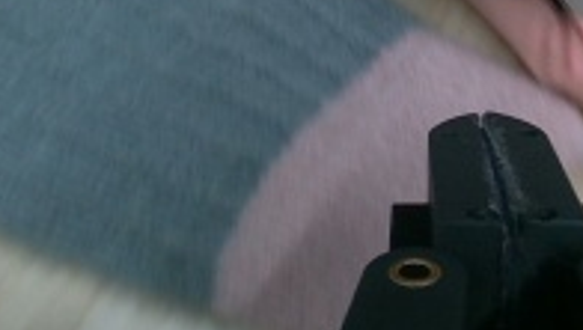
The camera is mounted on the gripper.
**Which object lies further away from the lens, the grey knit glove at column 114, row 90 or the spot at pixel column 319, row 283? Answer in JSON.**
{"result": "grey knit glove at column 114, row 90"}

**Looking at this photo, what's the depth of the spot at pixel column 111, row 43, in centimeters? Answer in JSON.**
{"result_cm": 18.5}

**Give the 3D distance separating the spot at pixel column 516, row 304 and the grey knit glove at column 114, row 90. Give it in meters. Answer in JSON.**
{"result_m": 0.131}

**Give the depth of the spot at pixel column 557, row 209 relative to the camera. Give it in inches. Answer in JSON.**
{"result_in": 3.0}

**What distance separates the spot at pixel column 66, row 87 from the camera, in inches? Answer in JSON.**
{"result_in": 7.1}

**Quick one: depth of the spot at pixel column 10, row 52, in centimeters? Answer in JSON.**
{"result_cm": 18.8}

